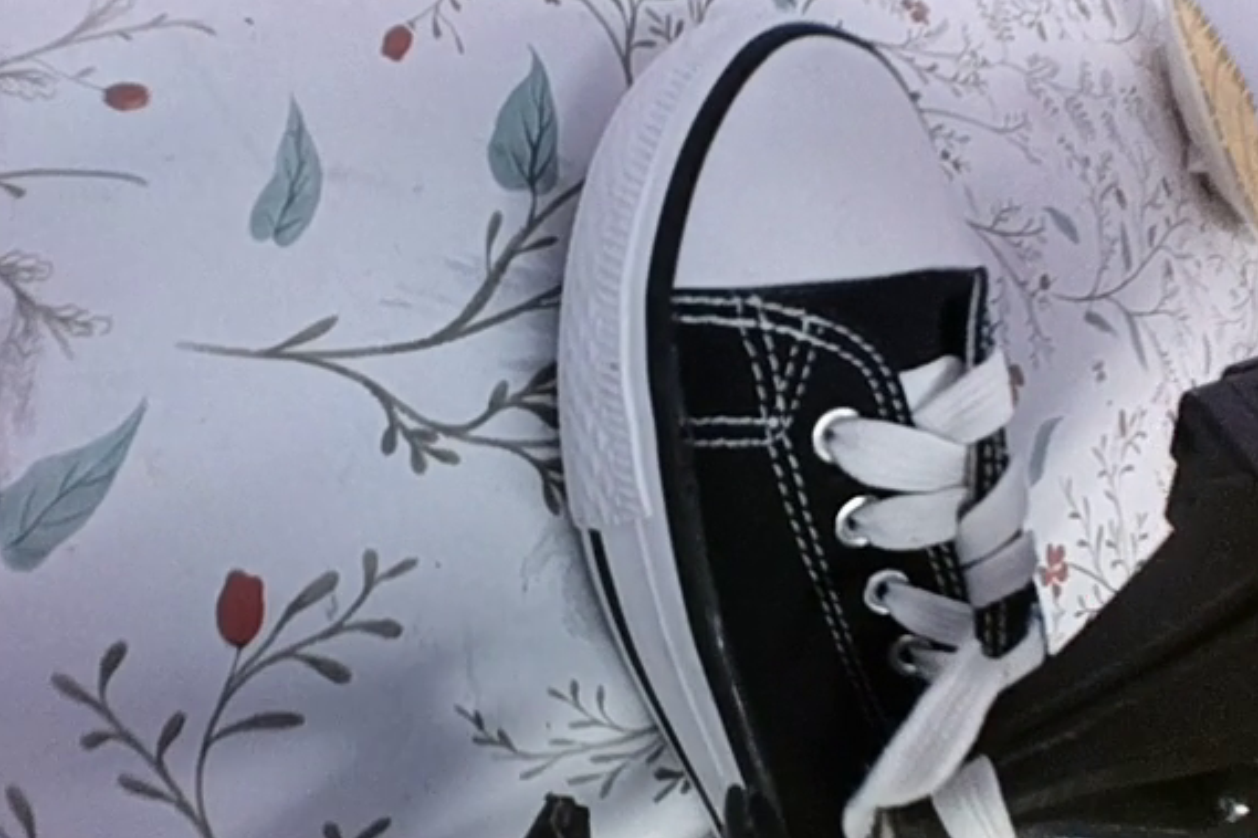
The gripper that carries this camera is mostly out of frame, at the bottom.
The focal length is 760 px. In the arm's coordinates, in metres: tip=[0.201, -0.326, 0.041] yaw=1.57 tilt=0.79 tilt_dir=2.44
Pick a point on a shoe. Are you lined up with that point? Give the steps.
Shoe: pixel (797, 498)
Going straight down, the gripper lands at: (549, 764)
Gap right in the picture ≈ 0.027 m
Gap up in the picture ≈ 0.046 m
Picture right, in the arm's axes = (cos(yaw), sin(yaw)) = (cos(1.57), sin(1.57)) = (0.001, 1.000)
Picture up, in the arm's axes = (-sin(yaw), cos(yaw)) = (-1.000, 0.001)
Move = gap right × picture right + gap up × picture up = 0.027 × (0.001, 1.000) + 0.046 × (-1.000, 0.001) = (-0.046, 0.027) m
Target = tip + move = (0.201, -0.326) + (-0.046, 0.027) = (0.155, -0.299) m
Distance to move = √((-0.046)² + 0.027²) = 0.053 m
Lined up (within 0.02 m)? 0.053 ≥ 0.02, so no
